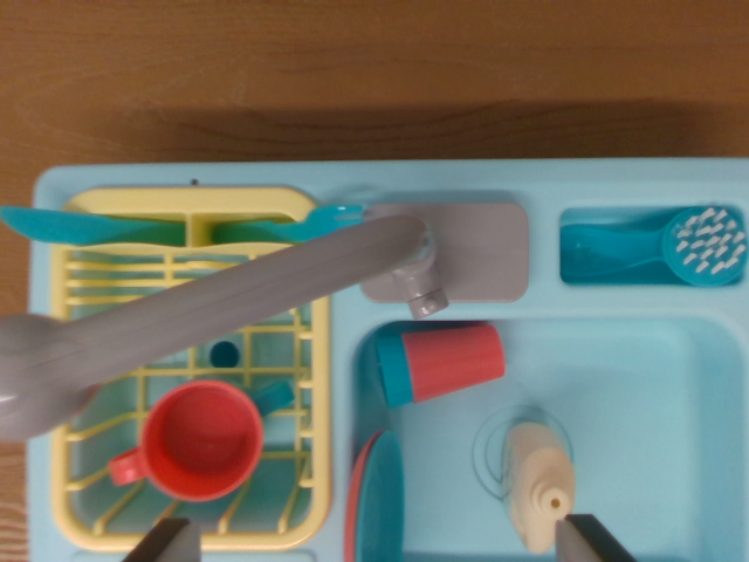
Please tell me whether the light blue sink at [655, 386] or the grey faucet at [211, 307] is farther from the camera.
the light blue sink
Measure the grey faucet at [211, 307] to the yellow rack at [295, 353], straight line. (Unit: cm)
23.5 cm
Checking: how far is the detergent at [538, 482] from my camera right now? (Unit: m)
0.341 m
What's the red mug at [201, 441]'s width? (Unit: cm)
5.7 cm
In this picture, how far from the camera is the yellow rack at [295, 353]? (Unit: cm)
42.4 cm
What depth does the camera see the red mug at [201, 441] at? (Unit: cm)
39.3 cm
